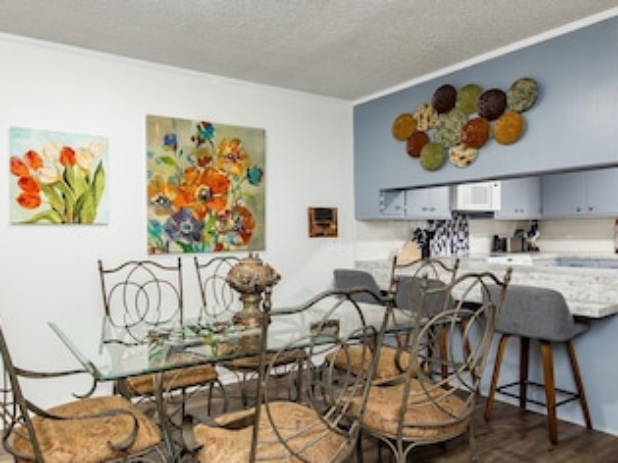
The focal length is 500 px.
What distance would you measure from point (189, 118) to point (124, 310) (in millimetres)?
1412

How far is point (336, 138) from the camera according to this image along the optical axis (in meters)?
4.41

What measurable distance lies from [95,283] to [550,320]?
2.62 metres

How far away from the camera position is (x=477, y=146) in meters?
3.49

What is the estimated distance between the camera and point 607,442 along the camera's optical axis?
2839 millimetres

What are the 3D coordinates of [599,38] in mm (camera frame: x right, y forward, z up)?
(1528, 2926, 1046)

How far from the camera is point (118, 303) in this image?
124 inches

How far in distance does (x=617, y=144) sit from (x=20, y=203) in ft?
11.0

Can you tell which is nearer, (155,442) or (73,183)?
(155,442)

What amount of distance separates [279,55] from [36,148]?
1.65 meters

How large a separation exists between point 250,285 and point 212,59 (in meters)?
1.78

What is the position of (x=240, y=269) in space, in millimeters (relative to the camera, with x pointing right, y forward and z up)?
(-340, 2290, -177)

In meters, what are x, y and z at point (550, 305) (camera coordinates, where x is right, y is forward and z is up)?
(1.20, 2.74, -0.37)

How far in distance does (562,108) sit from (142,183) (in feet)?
8.52

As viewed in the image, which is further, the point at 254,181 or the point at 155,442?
the point at 254,181

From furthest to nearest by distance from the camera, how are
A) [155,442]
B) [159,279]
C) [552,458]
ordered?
[159,279], [552,458], [155,442]

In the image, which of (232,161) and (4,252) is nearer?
(4,252)

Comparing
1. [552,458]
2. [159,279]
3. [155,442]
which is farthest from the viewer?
[159,279]

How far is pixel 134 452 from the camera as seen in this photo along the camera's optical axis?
1.60 meters

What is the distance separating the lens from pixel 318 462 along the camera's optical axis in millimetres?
1555

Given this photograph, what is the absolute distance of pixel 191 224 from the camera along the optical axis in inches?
137

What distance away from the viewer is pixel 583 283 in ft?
9.96

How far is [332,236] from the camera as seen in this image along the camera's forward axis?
436 cm
